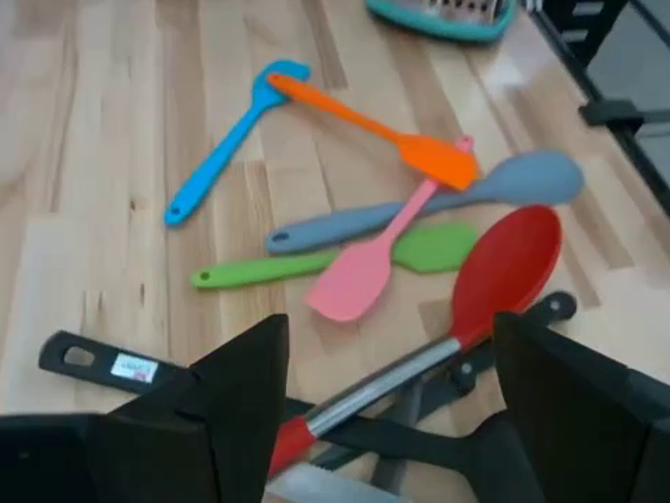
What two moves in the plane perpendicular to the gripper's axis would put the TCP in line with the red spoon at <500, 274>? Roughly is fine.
Right: 9 cm and down: 6 cm
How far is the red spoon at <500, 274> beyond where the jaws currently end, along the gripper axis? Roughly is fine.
About 19 cm
